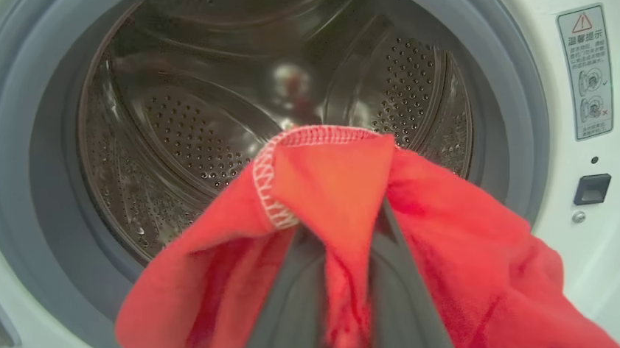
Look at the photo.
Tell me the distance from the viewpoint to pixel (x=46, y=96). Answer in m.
Depth: 0.18m.
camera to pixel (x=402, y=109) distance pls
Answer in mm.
Maybe 526mm.
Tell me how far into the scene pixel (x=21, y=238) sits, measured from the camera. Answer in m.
The camera is 0.21m from pixel (x=21, y=238).
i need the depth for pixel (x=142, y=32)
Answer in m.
I'd say 0.45m.
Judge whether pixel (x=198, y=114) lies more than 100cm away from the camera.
no
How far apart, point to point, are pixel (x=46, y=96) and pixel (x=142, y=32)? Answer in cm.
Approximately 32cm.
